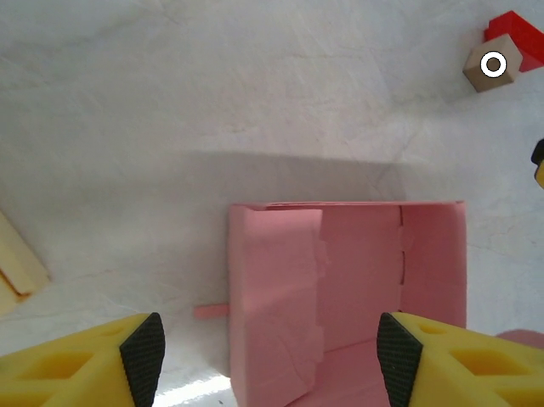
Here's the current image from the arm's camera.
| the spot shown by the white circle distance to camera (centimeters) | 27.7 |
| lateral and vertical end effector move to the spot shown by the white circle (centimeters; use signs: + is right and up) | 18.9, 5.7 |
